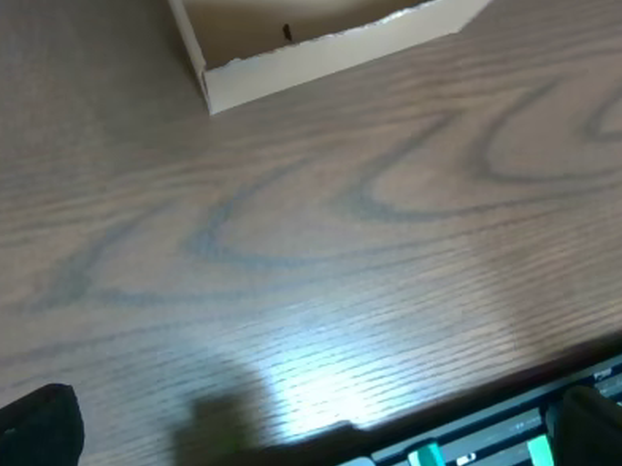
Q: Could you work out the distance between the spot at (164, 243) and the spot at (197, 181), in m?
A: Looks like 0.048 m.
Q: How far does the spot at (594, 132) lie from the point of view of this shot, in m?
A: The camera is 0.392 m from the spot at (594, 132).
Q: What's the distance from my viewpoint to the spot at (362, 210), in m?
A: I'd estimate 0.368 m.
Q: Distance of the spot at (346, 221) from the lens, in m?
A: It's roughly 0.367 m from the lens.
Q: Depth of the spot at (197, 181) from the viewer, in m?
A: 0.353 m or so.
